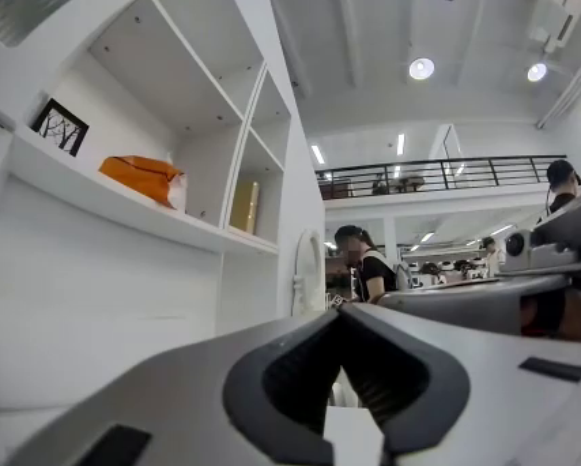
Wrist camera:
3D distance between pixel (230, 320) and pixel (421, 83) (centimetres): 473.4
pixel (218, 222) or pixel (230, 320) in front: pixel (218, 222)
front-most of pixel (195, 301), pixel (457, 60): pixel (195, 301)
